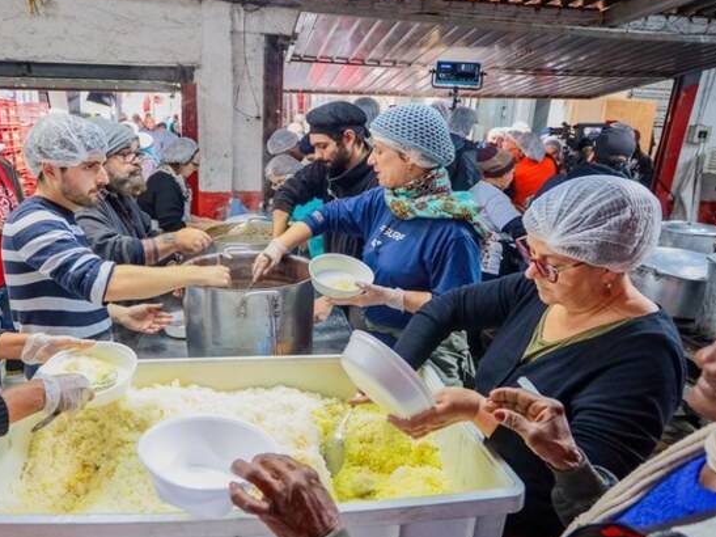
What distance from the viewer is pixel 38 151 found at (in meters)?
1.99

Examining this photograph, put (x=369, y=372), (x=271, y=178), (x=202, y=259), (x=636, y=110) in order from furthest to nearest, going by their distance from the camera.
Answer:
1. (x=636, y=110)
2. (x=271, y=178)
3. (x=202, y=259)
4. (x=369, y=372)

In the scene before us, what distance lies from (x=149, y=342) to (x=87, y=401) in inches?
50.1

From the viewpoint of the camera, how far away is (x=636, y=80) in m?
9.86

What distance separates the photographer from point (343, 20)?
5626mm

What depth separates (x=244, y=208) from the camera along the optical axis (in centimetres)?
560

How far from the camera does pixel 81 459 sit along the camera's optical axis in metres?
1.32

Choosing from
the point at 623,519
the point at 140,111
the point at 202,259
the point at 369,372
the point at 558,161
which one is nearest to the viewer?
the point at 623,519

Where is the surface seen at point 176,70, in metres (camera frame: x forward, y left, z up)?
(5.49, 2.06, 2.22)

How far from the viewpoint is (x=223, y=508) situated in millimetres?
995

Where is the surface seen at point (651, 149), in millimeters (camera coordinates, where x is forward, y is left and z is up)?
(10433, -5612, 2277)

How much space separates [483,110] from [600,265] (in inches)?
673

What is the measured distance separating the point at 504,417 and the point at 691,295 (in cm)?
361

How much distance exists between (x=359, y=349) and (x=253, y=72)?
5.12 metres

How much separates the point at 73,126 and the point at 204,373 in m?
1.22

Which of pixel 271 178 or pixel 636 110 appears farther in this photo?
pixel 636 110

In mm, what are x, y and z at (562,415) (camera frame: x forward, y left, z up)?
(1228, -477, -351)

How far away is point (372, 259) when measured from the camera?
2643mm

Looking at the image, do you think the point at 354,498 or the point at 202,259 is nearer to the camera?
the point at 354,498

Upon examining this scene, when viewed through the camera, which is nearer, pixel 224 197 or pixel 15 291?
pixel 15 291

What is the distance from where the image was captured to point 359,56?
7.53m

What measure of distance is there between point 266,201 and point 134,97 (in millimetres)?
11458

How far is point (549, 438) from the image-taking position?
1201mm
